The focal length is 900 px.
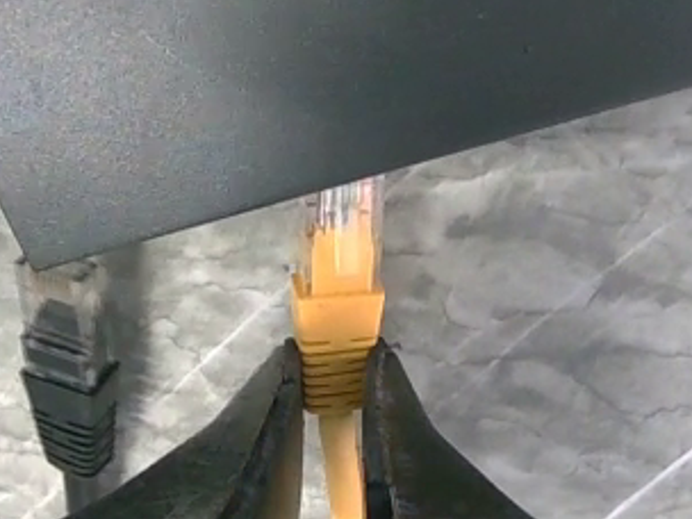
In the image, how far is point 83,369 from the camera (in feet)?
0.458

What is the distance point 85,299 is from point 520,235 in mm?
69

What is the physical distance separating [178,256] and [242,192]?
0.036 m

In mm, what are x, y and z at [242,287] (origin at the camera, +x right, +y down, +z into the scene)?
(-18, 5, 153)

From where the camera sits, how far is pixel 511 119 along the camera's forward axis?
0.373 ft

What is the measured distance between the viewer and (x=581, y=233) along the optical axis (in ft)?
0.478

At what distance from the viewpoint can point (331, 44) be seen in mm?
110

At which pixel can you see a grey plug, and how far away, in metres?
(67, 367), 0.140 metres

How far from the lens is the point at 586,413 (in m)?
0.160

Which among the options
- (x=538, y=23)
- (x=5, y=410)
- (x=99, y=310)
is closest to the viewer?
(x=538, y=23)

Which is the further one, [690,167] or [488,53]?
[690,167]

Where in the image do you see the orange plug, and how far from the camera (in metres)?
[340,287], 0.134 metres

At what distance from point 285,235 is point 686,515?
94 millimetres

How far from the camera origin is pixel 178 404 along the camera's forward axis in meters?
0.163

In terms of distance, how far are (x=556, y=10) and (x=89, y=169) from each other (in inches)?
2.46

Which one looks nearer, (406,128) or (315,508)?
(406,128)

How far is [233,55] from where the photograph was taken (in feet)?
0.364

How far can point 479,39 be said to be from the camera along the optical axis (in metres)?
0.109

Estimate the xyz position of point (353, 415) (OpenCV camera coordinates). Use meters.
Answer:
(0.001, 0.025, 0.145)
